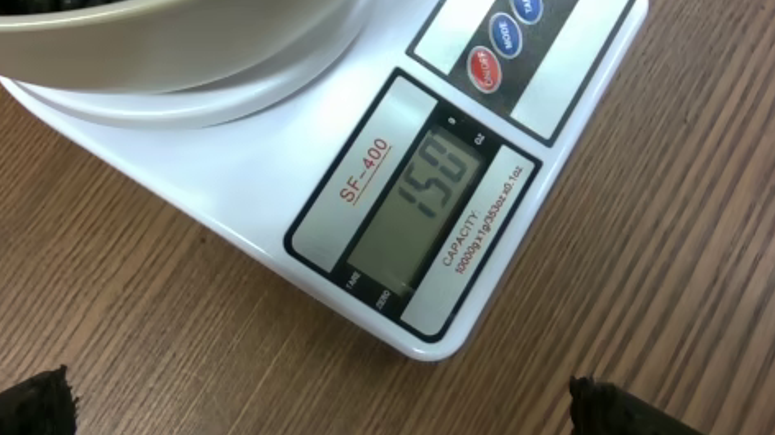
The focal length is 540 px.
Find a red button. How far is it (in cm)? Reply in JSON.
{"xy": [481, 68], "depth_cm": 17.2}
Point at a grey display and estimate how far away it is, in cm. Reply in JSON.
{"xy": [424, 201], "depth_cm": 16.4}
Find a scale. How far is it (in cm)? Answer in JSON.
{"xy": [202, 166], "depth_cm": 16.2}
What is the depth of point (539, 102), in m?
0.172
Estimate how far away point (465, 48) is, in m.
0.172
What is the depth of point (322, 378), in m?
0.172
